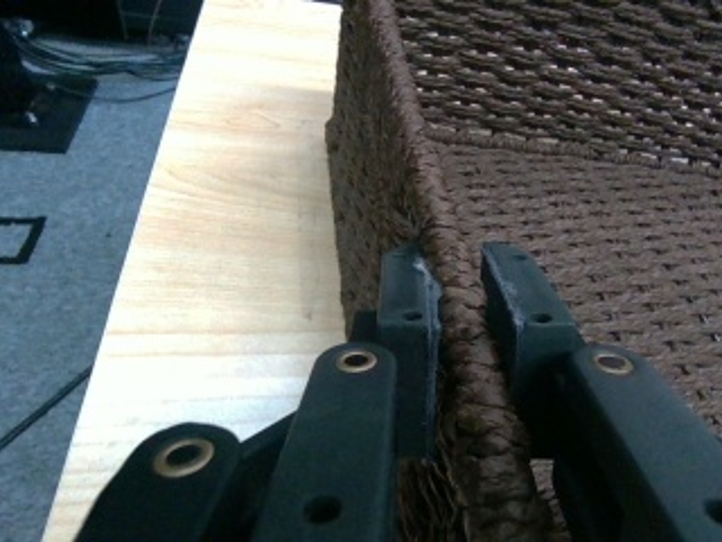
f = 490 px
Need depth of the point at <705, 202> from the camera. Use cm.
The depth is 30.4cm.
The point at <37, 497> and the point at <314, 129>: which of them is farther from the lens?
the point at <37, 497>
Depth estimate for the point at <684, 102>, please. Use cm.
29.2cm or so.
